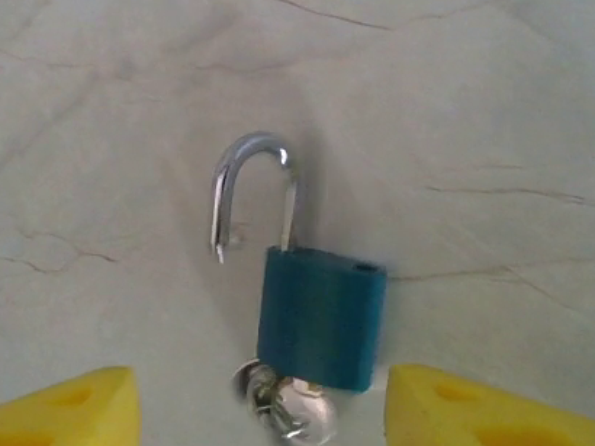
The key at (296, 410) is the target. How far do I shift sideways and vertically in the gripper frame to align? right 0.9 cm and down 3.0 cm
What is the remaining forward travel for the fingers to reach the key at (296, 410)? 2.4 cm
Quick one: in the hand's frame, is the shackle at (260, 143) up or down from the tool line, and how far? up 2.4 cm
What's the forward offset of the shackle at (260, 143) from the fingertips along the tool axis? 4.8 cm
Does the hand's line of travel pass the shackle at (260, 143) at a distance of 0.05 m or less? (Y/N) Y
